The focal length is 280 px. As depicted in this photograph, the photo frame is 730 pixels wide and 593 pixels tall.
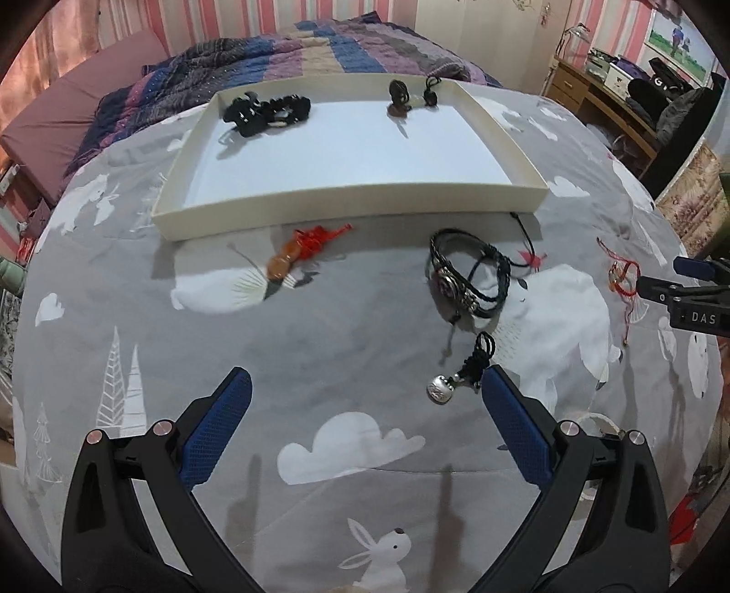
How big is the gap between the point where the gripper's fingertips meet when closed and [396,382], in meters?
0.034

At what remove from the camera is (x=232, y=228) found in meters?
0.190

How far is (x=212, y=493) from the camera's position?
113 mm

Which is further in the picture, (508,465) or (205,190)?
(205,190)

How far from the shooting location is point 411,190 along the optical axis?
0.614ft

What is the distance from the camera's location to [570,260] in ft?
0.671

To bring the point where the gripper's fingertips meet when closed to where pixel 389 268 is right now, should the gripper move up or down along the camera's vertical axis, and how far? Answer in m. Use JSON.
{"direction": "up", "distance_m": 0.050}

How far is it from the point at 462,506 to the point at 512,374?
87 millimetres

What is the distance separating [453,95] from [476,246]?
260 mm

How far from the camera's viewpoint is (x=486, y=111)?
0.256m

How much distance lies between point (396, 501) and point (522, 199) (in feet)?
0.791

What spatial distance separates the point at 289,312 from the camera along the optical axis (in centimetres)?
16.9

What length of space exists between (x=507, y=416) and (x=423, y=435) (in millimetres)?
68

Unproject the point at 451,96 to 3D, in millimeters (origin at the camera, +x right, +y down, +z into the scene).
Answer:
(120, -268, 308)

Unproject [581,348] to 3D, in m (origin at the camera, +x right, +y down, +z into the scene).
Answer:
(0.165, 0.044, 0.165)

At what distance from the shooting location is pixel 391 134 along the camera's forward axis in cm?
26.5

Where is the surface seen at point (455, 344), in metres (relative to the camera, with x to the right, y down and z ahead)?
(0.055, 0.033, 0.165)

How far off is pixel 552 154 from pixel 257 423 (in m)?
0.434

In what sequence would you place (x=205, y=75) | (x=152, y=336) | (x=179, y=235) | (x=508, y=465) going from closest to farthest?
1. (x=508, y=465)
2. (x=152, y=336)
3. (x=179, y=235)
4. (x=205, y=75)

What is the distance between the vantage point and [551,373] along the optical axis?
0.157m

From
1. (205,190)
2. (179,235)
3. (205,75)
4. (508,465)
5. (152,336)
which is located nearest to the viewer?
(508,465)

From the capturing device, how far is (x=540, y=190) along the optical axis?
19.8cm

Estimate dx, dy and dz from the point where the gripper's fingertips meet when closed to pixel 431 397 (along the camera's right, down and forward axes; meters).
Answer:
(0.038, 0.025, 0.019)

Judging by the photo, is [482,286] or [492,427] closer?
[492,427]

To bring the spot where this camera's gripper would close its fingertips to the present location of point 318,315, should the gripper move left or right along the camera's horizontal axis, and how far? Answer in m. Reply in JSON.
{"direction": "left", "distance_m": 0.028}

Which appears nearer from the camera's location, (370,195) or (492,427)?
(492,427)

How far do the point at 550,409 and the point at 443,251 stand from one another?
0.448 ft
